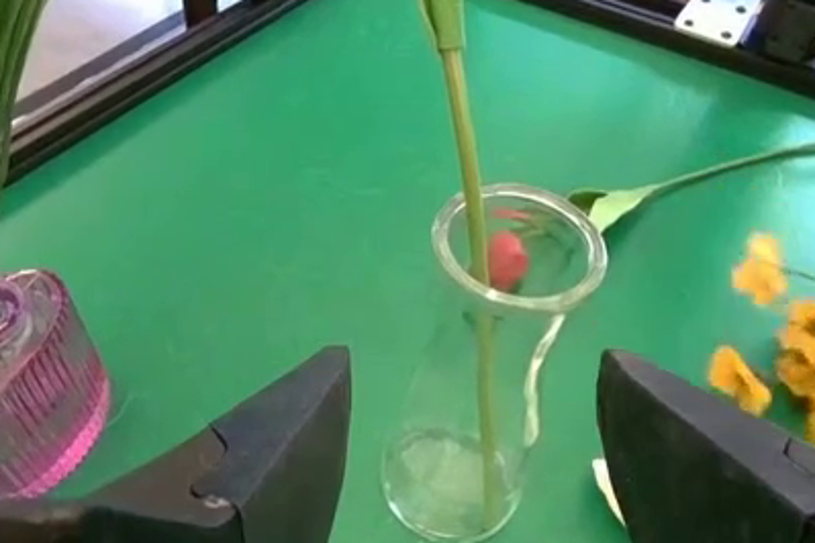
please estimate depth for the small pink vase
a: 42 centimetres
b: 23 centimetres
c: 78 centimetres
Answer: b
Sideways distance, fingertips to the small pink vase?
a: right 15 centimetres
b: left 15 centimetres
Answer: b
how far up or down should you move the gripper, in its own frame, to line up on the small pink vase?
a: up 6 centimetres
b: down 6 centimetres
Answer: b
